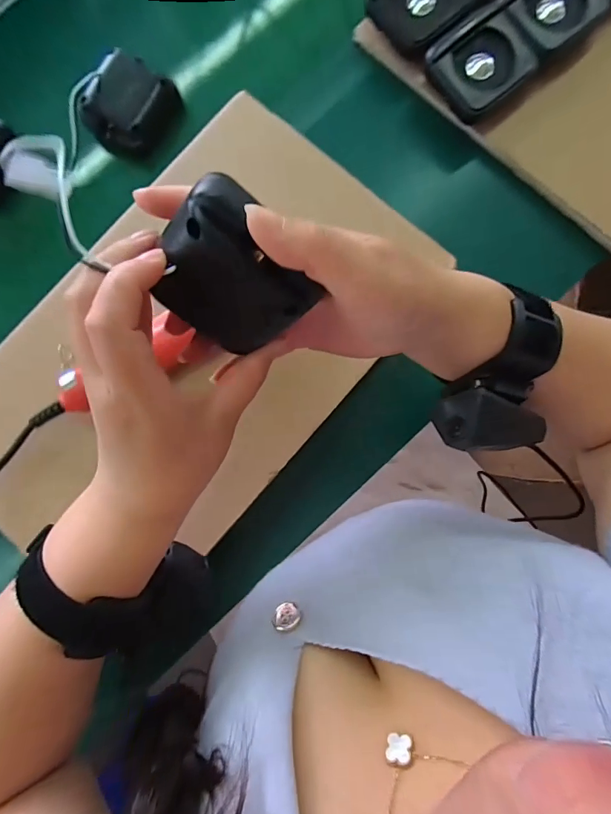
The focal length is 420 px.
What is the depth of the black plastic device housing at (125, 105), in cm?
36.8
